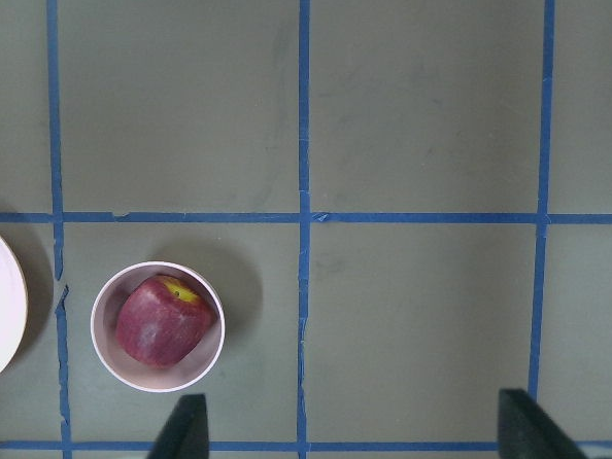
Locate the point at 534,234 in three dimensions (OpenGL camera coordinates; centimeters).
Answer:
(22.7, -0.5, -47.2)

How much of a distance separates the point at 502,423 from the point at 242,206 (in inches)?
14.16

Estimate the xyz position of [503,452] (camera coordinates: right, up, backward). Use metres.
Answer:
(0.059, -0.067, -0.142)

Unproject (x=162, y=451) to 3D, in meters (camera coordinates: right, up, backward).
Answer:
(-0.034, -0.053, -0.114)

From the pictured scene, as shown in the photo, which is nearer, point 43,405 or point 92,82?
point 92,82

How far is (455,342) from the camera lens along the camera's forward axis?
0.482 metres

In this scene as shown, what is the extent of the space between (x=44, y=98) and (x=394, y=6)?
34.5cm

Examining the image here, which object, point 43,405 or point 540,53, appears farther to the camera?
point 43,405

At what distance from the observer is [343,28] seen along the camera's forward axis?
1.491ft

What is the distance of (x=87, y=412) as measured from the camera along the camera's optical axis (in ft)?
1.615

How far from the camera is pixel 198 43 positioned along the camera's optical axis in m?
0.457

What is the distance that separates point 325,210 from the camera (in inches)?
18.54

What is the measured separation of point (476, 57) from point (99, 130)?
1.212 feet

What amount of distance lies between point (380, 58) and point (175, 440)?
0.415 metres

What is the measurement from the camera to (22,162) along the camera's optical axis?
46.8cm

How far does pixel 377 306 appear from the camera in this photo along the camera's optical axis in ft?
1.573

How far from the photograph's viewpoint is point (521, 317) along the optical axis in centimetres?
48.0

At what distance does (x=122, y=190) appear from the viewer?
0.470m

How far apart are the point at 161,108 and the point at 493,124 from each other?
32.1 centimetres

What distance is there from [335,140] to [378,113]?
4.9 centimetres
